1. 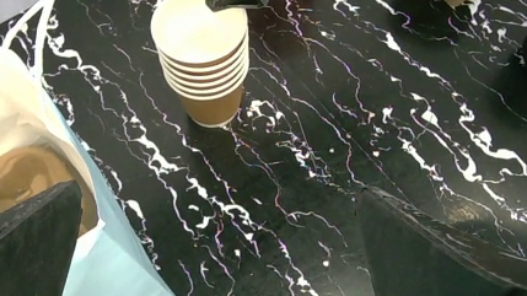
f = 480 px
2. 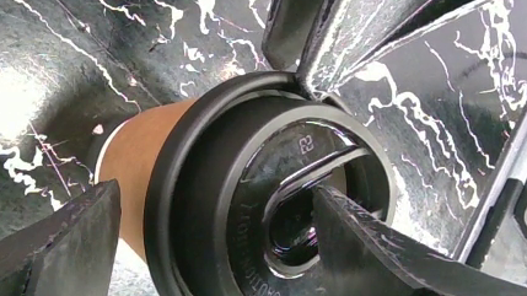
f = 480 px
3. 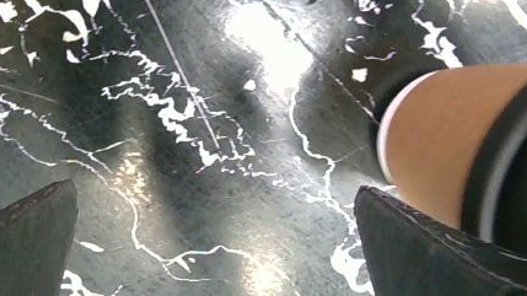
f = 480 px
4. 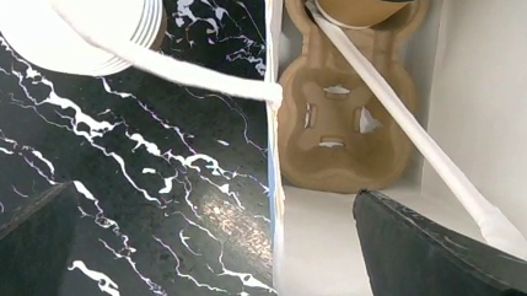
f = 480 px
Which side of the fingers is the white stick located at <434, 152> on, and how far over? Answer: right by 11.6 cm
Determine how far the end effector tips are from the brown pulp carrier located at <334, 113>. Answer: 26.8 cm
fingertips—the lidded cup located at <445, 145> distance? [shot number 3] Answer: 7.4 cm
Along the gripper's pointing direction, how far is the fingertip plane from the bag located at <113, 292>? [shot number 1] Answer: 4.1 cm
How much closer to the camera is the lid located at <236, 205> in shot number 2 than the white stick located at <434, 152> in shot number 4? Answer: 13.4 cm
